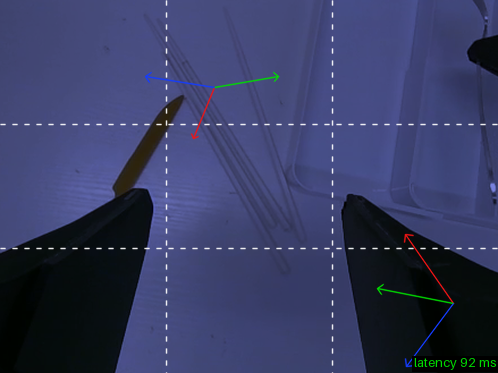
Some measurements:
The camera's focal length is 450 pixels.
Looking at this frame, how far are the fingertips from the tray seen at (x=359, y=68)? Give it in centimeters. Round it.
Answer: roughly 31 cm
